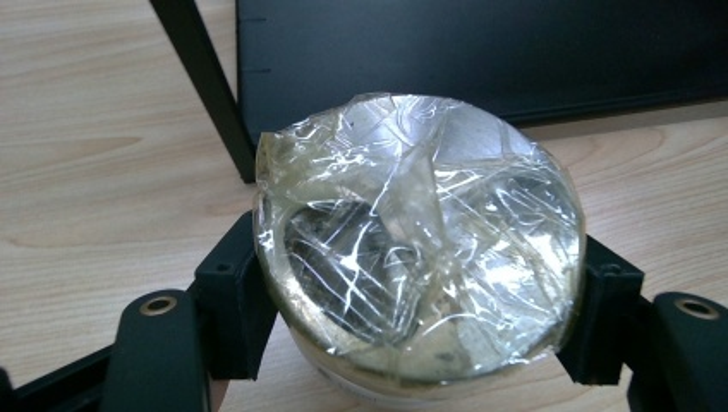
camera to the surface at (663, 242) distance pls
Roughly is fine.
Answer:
182 millimetres.
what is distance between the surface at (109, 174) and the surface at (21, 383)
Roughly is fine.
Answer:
99 millimetres.
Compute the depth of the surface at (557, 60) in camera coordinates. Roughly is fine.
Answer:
225 millimetres.
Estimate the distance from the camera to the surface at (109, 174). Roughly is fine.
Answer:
194 millimetres.
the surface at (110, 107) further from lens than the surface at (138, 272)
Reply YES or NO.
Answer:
YES.
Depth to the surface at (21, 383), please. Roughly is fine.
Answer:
148 millimetres.
